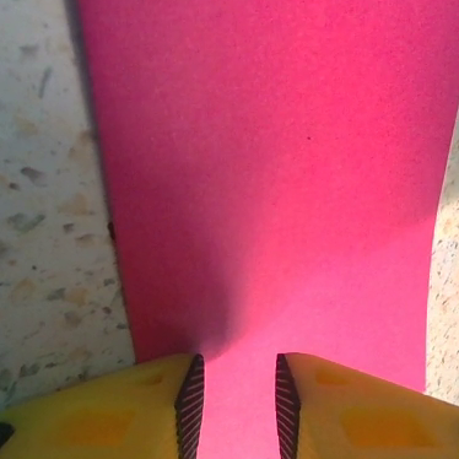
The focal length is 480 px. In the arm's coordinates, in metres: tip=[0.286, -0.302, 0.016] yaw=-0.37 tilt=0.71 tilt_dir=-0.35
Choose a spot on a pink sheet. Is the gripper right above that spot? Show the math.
Pink sheet: at (277, 49)
Where the gripper would land: (219, 359)
Error right in the picture ≈ 0.012 m
Error up in the picture ≈ 0.059 m
Picture right, in the arm's axes = (cos(yaw), sin(yaw)) = (cos(-0.37), sin(-0.37)) = (0.932, -0.362)
Picture up, in the arm's axes = (-sin(yaw), cos(yaw)) = (0.362, 0.932)
Move = error right · picture right + error up · picture up = 0.012 · (0.932, -0.362) + 0.059 · (0.362, 0.932) = (0.033, 0.051) m
Target = tip + move = (0.286, -0.302) + (0.033, 0.051) = (0.319, -0.251) m
Distance to move = √(0.033² + 0.051²) = 0.061 m
Lined up (within 0.02 m)? 0.061 ≥ 0.02, so no
